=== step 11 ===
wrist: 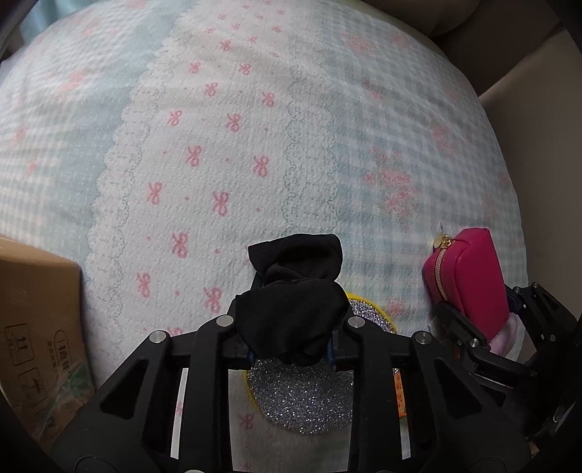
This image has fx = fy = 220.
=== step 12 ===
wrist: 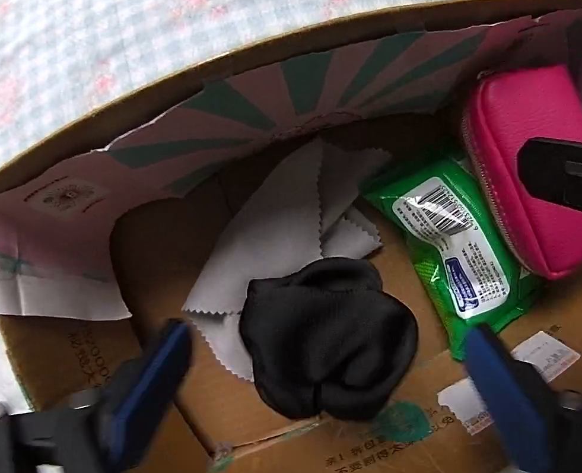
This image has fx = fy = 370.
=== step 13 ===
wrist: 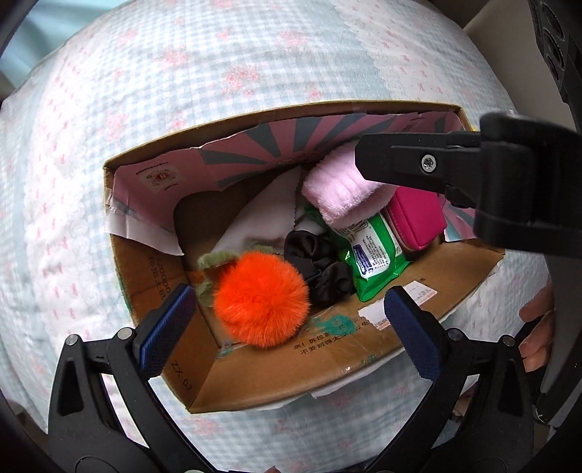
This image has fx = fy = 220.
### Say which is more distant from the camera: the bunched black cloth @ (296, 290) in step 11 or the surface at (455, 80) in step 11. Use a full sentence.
Given the bunched black cloth @ (296, 290) in step 11 and the surface at (455, 80) in step 11, the farther one from the lens is the surface at (455, 80) in step 11.

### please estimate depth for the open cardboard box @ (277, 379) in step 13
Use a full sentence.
The open cardboard box @ (277, 379) in step 13 has a depth from the camera of 122 mm.

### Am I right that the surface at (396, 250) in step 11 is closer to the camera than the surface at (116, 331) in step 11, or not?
No.

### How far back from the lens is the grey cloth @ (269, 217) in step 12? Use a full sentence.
In camera coordinates, the grey cloth @ (269, 217) in step 12 has a depth of 179 mm.

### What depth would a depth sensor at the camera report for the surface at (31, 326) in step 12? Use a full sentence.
The surface at (31, 326) in step 12 appears at a camera distance of 113 mm.

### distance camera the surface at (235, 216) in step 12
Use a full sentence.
As far as I can tell, the surface at (235, 216) in step 12 is 181 mm from the camera.

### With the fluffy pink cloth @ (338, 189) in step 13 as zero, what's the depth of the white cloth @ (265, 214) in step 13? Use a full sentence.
The camera's distance to the white cloth @ (265, 214) in step 13 is greater than its distance to the fluffy pink cloth @ (338, 189) in step 13 by 35 mm.

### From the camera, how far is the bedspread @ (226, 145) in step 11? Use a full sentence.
The camera sees the bedspread @ (226, 145) in step 11 at a depth of 144 mm.

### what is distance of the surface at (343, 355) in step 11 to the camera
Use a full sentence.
The camera is separated from the surface at (343, 355) in step 11 by 66 mm.

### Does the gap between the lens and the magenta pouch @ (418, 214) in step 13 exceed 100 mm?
Yes.

